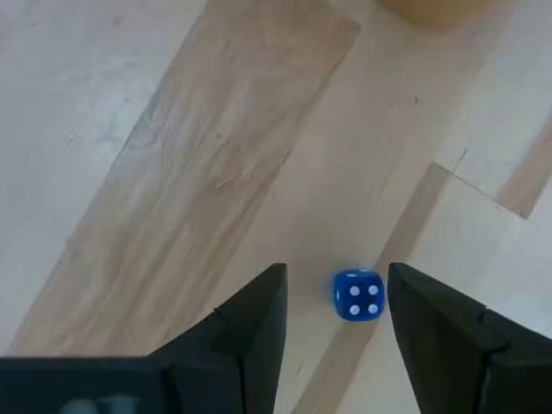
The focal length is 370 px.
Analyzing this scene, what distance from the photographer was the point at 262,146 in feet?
0.401

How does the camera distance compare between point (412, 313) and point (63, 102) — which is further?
point (63, 102)

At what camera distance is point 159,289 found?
0.402 ft

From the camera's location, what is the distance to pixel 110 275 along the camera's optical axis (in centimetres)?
12.2

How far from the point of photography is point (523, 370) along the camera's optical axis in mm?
48

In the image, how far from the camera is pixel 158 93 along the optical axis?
12.0cm

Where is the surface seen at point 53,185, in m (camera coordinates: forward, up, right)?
(0.119, 0.006, -0.068)

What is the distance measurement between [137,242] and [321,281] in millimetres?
61

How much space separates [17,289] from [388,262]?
0.118 meters

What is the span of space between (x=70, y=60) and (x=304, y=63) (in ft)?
0.234

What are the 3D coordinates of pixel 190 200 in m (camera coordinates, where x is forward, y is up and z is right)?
(0.122, 0.002, -0.027)

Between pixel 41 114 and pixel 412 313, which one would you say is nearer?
pixel 412 313

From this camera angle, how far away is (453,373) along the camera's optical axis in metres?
0.067

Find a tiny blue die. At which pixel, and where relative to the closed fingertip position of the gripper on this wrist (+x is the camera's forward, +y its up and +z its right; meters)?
(358, 296), offset (0.008, -0.008, 0.007)

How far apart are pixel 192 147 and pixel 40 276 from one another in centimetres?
6.1

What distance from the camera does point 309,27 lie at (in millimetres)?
121

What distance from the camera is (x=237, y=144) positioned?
0.399 feet
